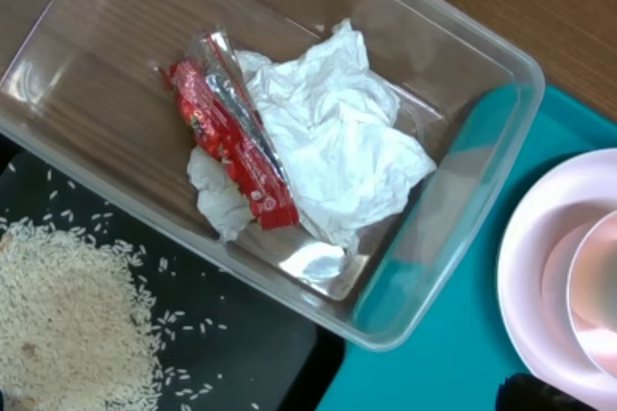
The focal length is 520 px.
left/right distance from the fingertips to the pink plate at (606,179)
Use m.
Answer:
right 0.256
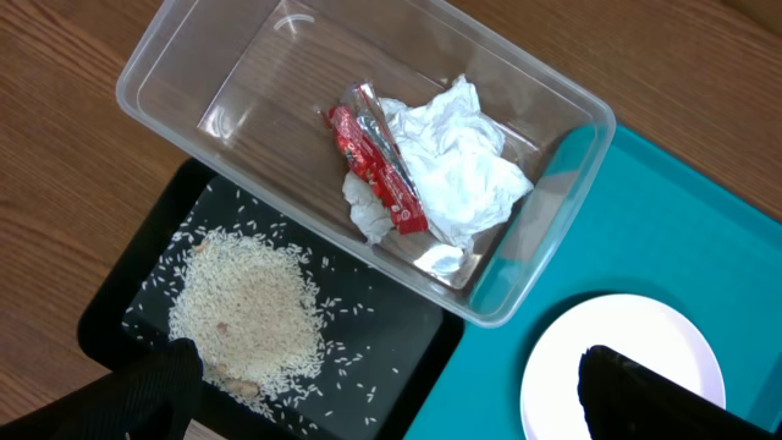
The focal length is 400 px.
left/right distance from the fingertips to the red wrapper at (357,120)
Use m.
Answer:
left 0.029
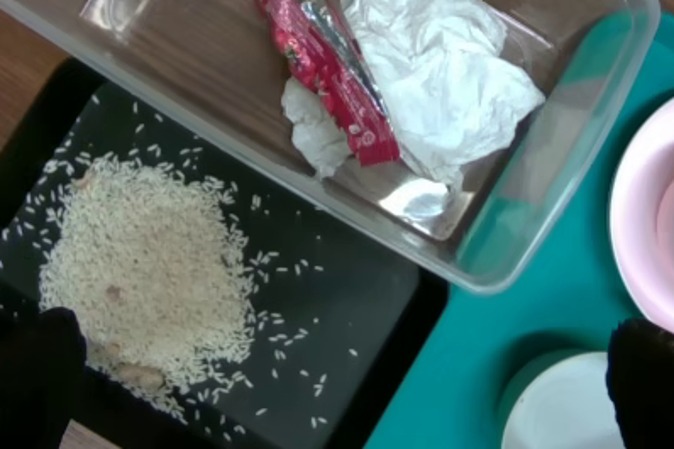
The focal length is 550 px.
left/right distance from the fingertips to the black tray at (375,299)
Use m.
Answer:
right 0.017
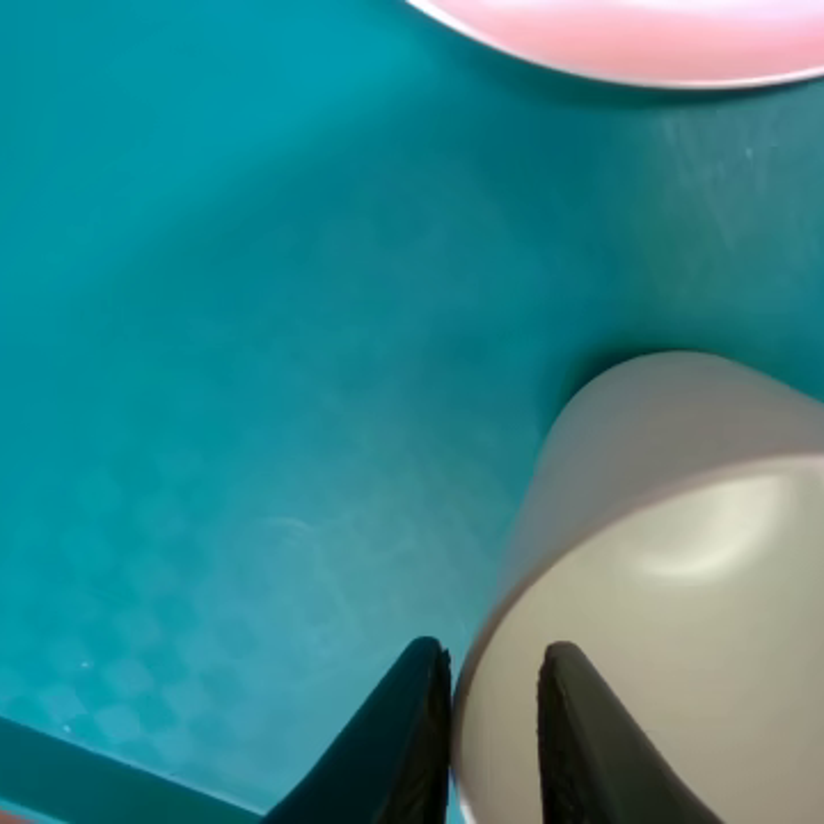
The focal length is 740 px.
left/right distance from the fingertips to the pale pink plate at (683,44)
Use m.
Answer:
right 0.033
